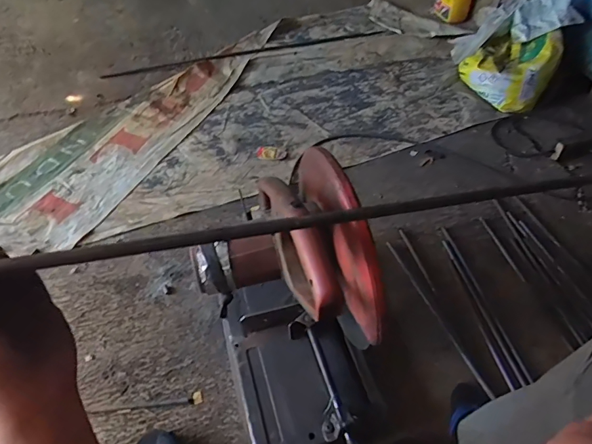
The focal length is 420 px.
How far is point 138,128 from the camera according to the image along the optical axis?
147.2 centimetres

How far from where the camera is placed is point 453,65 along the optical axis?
5.313 ft

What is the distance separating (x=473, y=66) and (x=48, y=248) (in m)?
1.473

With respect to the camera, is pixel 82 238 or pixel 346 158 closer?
pixel 82 238

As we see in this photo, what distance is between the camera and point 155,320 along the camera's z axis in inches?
38.21

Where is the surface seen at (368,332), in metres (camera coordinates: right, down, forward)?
(0.105, 0.160, 0.606)

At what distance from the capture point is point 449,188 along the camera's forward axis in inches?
47.31

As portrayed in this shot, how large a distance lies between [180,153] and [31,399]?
115.5cm

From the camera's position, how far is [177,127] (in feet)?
4.827

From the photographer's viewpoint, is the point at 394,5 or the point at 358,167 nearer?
the point at 358,167

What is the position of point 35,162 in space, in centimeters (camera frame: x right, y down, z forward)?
(-85.0, -19.3, 135.6)

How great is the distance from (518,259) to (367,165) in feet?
1.631

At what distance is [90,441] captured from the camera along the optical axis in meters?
0.300

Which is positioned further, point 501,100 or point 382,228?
point 501,100

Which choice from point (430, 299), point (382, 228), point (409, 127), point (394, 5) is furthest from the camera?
point (394, 5)

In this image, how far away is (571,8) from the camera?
137.9 centimetres

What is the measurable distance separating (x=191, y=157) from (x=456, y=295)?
0.893 meters

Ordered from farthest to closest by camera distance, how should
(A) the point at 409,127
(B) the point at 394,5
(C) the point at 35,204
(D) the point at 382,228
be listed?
(B) the point at 394,5 → (A) the point at 409,127 → (C) the point at 35,204 → (D) the point at 382,228

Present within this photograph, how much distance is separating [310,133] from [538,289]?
82.1 cm

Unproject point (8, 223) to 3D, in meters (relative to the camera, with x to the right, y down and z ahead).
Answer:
(-0.806, 0.005, 1.169)

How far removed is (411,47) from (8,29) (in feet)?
5.682

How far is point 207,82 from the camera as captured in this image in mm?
1630

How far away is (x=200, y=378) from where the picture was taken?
2.880 feet
